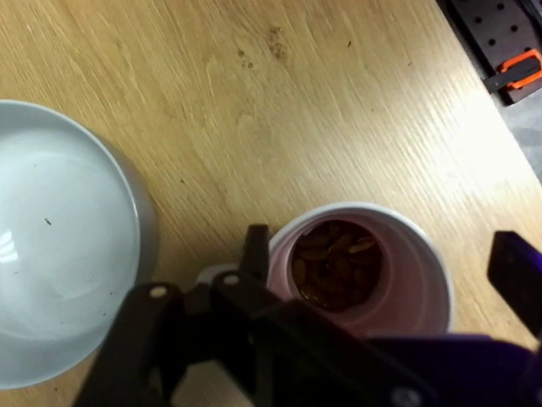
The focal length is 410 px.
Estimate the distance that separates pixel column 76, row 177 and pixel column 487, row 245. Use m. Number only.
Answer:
0.306
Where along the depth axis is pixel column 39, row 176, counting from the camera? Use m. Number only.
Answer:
0.321
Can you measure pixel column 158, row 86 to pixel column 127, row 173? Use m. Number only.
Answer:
0.081
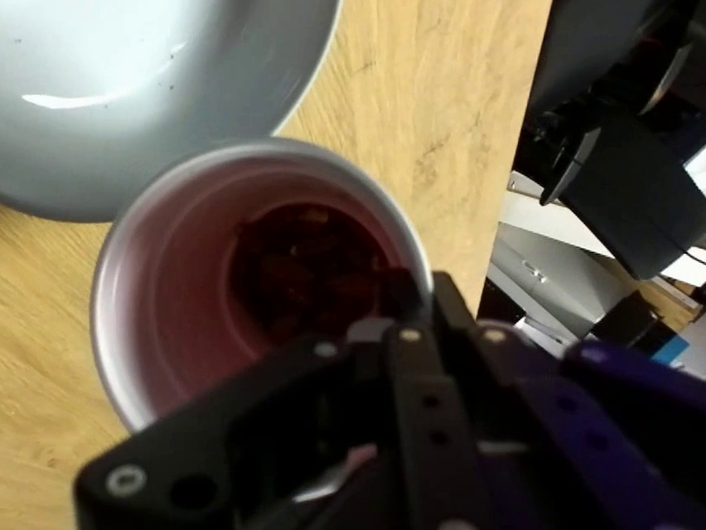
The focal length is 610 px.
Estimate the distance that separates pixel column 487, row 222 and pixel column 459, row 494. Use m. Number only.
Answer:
0.679
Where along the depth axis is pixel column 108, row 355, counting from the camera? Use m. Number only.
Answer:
0.169
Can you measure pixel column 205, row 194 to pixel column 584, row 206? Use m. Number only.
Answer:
1.483
